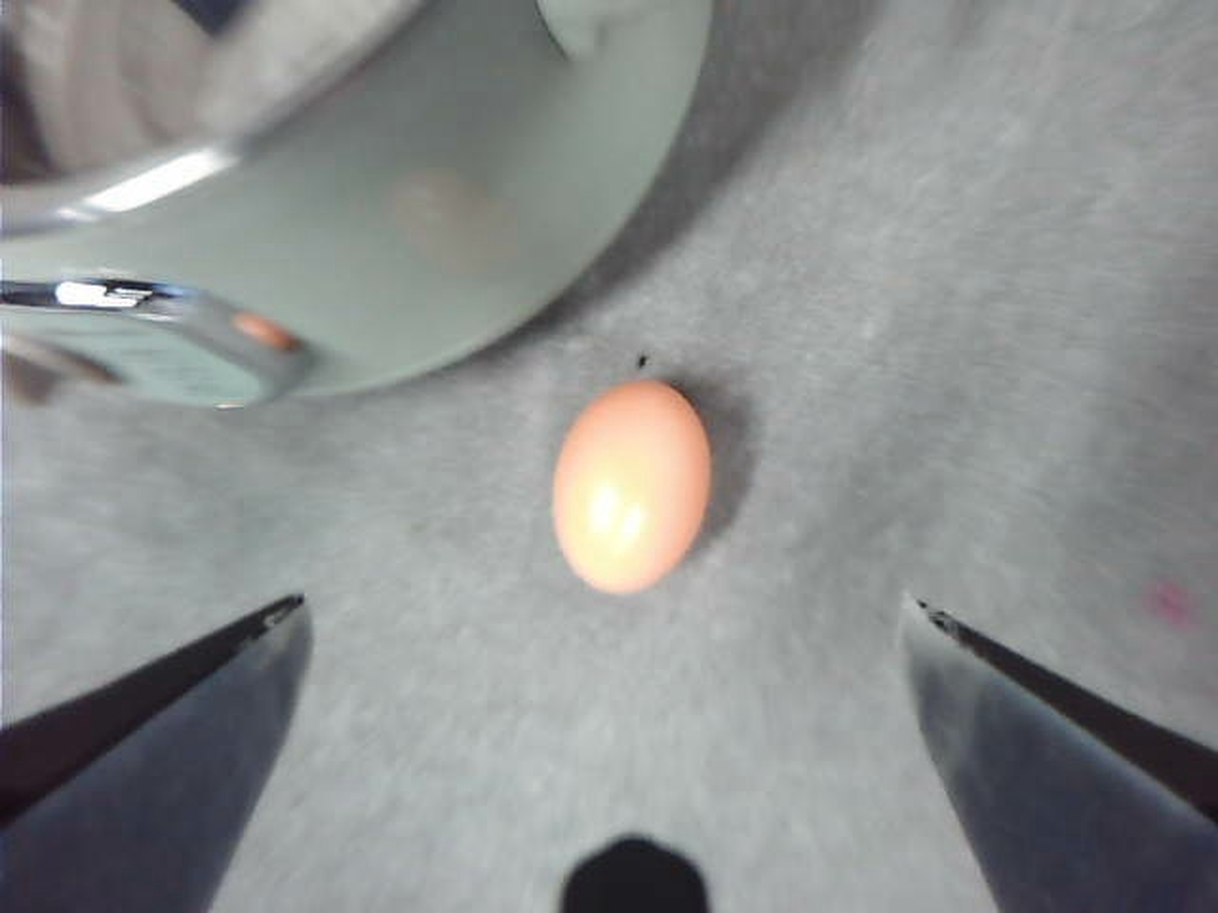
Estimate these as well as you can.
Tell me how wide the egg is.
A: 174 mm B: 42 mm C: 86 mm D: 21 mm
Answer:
B
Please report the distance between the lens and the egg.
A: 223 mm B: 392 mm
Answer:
A
